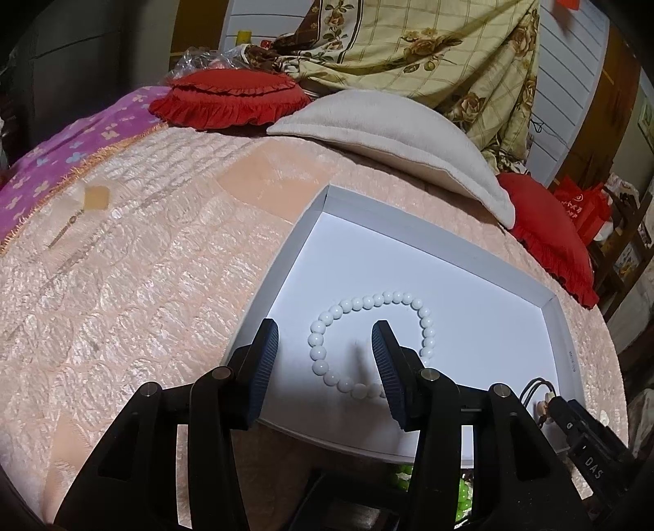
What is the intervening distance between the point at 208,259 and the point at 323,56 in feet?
3.00

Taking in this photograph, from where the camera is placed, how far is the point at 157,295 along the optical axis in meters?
0.15

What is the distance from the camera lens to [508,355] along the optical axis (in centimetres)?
18.4

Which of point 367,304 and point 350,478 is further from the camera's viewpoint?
point 367,304

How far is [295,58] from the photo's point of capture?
650mm

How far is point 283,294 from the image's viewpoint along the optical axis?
0.581 ft

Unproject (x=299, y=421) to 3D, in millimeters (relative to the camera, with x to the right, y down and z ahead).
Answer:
(-13, 86, 121)

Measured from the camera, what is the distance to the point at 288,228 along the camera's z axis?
0.23m

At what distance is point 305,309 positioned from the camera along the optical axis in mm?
173

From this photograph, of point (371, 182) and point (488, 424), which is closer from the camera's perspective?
point (488, 424)

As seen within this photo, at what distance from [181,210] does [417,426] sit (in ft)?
0.76

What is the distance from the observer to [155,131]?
32.5cm

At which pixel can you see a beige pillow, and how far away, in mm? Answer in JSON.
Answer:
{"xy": [388, 126], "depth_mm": 335}

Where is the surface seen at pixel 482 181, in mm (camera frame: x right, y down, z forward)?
(251, -135, 323)

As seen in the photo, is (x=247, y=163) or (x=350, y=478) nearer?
(x=350, y=478)

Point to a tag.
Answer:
(97, 198)

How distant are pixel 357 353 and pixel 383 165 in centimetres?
32.7

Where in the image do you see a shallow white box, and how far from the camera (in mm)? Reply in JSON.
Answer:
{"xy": [470, 253], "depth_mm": 239}

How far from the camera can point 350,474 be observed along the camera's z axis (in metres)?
0.11

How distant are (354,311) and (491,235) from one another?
29.6cm

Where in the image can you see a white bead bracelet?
(368, 339)
